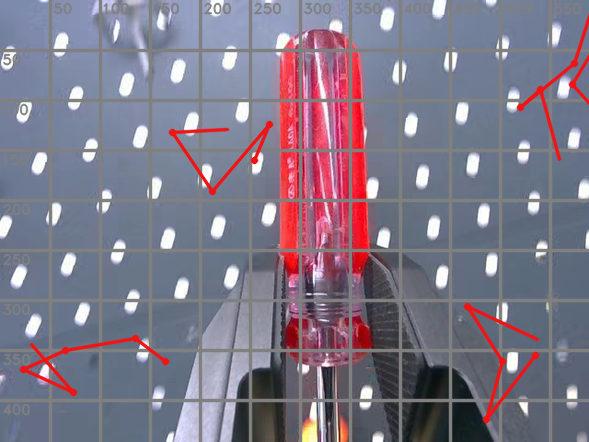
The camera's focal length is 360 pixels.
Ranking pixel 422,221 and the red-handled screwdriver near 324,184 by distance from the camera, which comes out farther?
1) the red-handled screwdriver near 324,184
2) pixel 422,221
2) pixel 422,221
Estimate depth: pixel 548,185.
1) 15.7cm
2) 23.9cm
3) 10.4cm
1) 15.7cm
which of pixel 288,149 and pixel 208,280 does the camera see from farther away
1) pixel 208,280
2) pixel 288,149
1) pixel 208,280
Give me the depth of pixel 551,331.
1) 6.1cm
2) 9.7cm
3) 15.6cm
3) 15.6cm
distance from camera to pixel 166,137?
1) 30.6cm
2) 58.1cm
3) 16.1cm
3) 16.1cm
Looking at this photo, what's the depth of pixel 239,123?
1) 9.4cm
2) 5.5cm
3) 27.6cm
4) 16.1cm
4) 16.1cm
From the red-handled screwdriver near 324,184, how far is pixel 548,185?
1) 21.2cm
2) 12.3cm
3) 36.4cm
2) 12.3cm
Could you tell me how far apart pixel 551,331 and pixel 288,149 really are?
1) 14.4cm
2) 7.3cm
1) 14.4cm
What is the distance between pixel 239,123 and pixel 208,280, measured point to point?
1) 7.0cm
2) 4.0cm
1) 7.0cm
